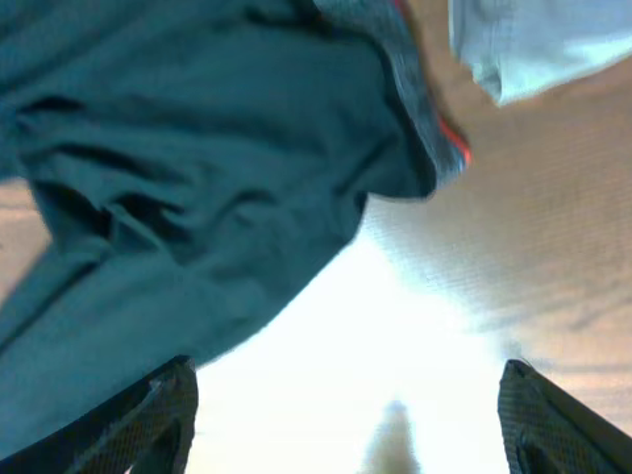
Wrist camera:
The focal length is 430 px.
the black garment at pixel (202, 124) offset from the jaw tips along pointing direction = 9.3 in
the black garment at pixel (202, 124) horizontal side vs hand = left
